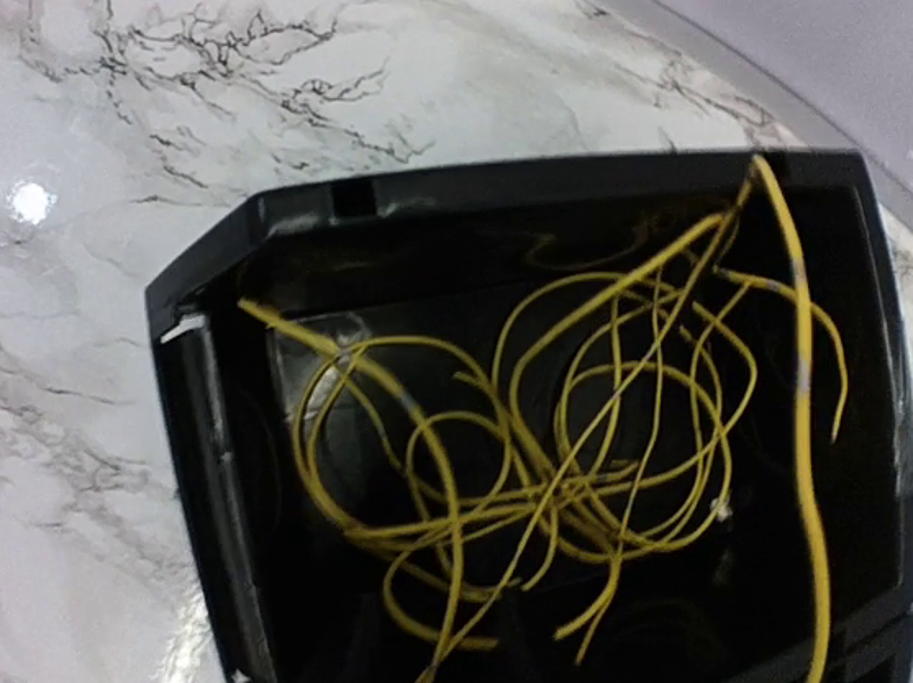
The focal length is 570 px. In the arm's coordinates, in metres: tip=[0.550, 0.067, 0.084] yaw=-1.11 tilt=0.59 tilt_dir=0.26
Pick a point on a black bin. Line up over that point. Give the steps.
Black bin: pixel (423, 251)
Going straight down, the gripper lands at: (408, 540)
Gap right in the picture ≈ -0.001 m
Gap up in the picture ≈ 0.070 m
Picture right, in the arm's axes = (cos(yaw), sin(yaw)) = (cos(-1.11), sin(-1.11)) = (0.445, -0.896)
Picture up, in the arm's axes = (-sin(yaw), cos(yaw)) = (0.896, 0.445)
Move = gap right × picture right + gap up × picture up = -0.001 × (0.445, -0.896) + 0.070 × (0.896, 0.445) = (0.062, 0.032) m
Goal = tip + move = (0.550, 0.067) + (0.062, 0.032) = (0.612, 0.099) m
Distance to move = √(0.062² + 0.032²) = 0.070 m
Lined up before moving (within 0.02 m)? 0.070 ≥ 0.02, so no
